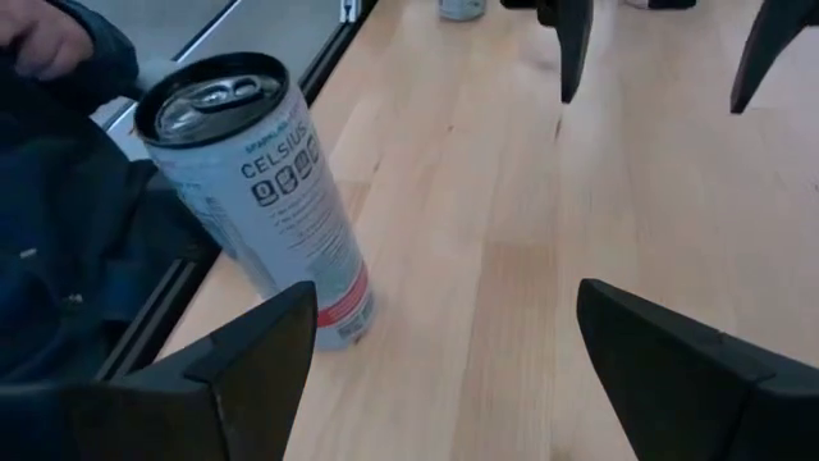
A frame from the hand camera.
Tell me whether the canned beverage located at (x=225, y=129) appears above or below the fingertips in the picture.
above
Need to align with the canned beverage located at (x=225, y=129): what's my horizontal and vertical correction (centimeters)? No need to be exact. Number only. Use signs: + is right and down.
-7, -4
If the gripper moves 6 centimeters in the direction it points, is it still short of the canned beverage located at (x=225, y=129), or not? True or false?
false
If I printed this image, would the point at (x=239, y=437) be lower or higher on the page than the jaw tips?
lower
